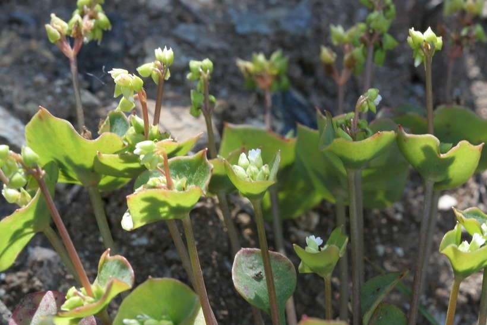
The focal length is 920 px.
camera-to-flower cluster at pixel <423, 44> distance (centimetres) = 30.5
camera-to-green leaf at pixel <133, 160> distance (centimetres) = 30.5
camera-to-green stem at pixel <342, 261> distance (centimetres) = 34.8
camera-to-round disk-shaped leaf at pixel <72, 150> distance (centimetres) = 31.1
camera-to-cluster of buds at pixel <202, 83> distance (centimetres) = 33.3
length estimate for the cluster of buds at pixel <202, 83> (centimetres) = 2.0
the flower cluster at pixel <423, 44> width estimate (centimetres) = 1.1
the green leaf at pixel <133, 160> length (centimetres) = 3.7
